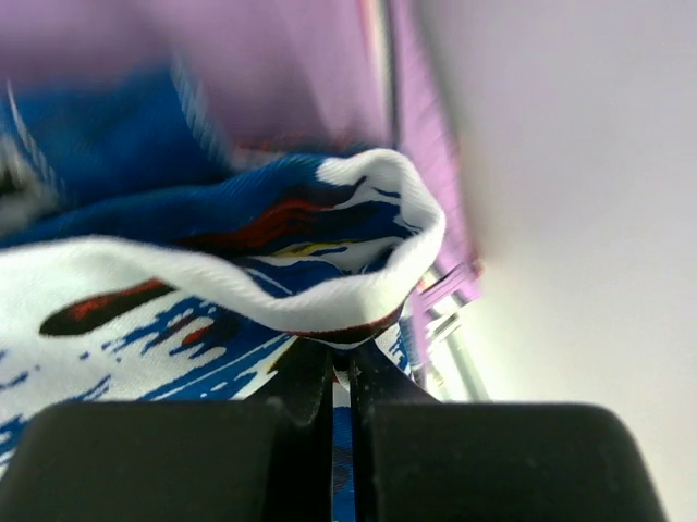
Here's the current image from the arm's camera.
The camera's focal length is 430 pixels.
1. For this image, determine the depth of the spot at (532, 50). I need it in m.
About 0.135 m.
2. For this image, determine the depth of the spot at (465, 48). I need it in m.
About 0.159 m.
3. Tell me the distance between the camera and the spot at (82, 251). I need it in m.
About 0.112 m.
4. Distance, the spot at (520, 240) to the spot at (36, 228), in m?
About 0.201 m.
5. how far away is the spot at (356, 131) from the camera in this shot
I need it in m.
About 0.161 m.
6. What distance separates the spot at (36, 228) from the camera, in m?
About 0.115 m.
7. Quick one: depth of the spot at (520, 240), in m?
About 0.217 m.
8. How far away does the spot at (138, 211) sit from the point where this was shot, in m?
About 0.120 m.
